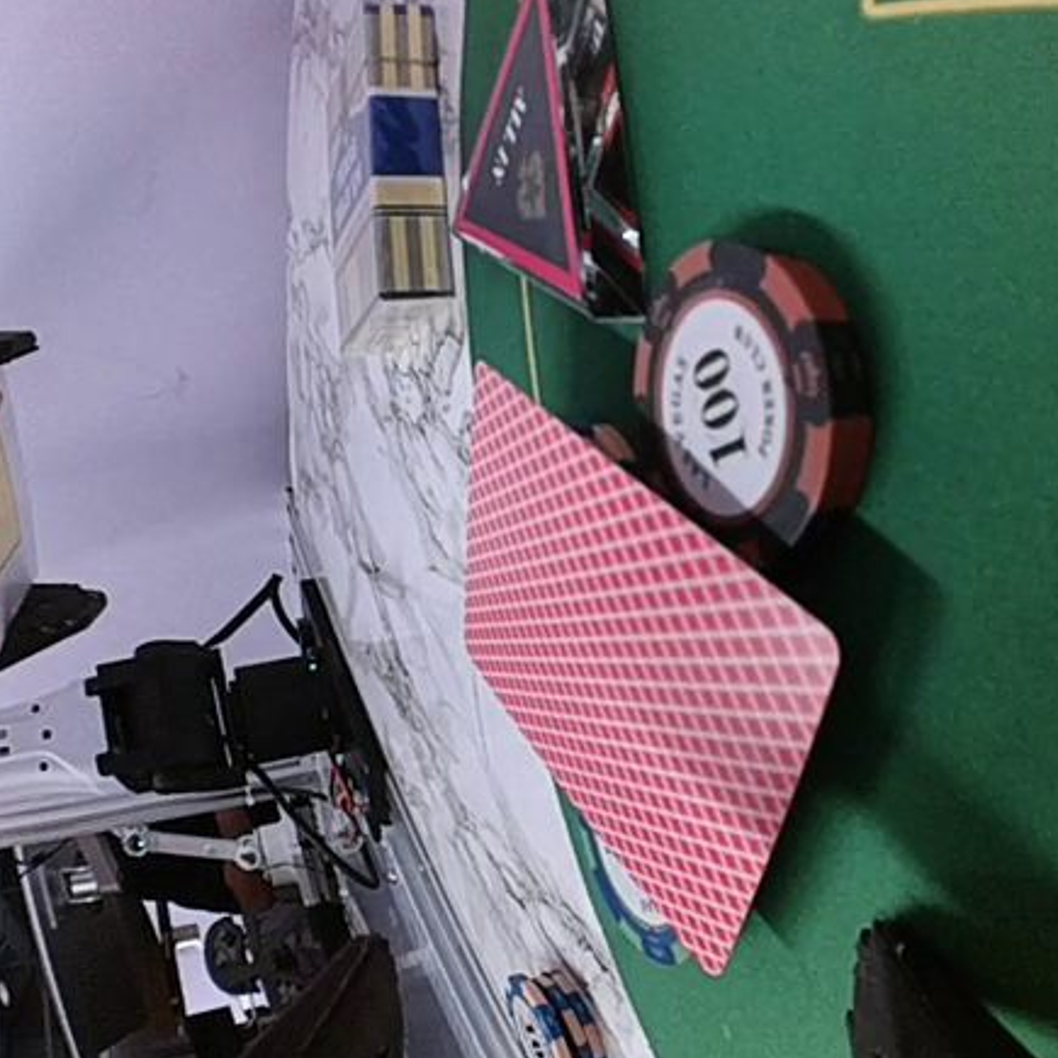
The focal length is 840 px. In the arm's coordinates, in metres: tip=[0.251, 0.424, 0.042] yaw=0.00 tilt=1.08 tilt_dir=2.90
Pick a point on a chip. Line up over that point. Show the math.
Chip: pixel (752, 378)
Where the gripper would land: (805, 907)
Error right in the picture ~ -0.005 m
Error up in the picture ~ 0.070 m
Picture right, in the arm's axes = (cos(yaw), sin(yaw)) = (cos(0.00), sin(0.00)) = (1.000, 0.000)
Picture up, in the arm's axes = (-sin(yaw), cos(yaw)) = (0.000, 1.000)
Move = error right * picture right + error up * picture up = -0.005 * (1.000, 0.000) + 0.070 * (0.000, 1.000) = (-0.005, 0.070) m
Goal = tip + move = (0.251, 0.424) + (-0.005, 0.070) = (0.246, 0.494) m
Distance to move = sqrt((-0.005)**2 + 0.070**2) = 0.070 m
Already lined up (within 0.02 m)? 0.070 >= 0.02, so no
